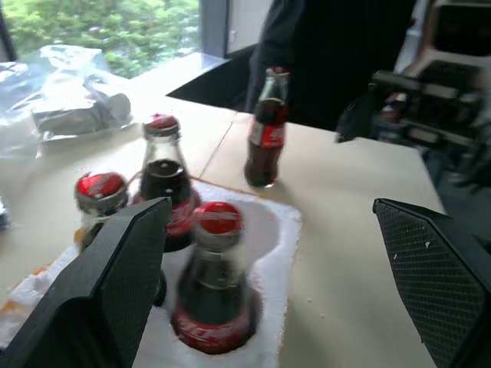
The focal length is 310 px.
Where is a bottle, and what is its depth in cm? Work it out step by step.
Pixel: (266, 136)
Endpoints: (259, 186), (276, 67)
Apparent span = √((276 - 259)² + (186 - 67)²) = 120 px
True span ≈ 17.2 cm
Depth = focal length × true span / apparent span = 310 × 17.2 / 120 = 44.4 cm
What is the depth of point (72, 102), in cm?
49.2
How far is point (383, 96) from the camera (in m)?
0.230
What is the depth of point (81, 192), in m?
0.169
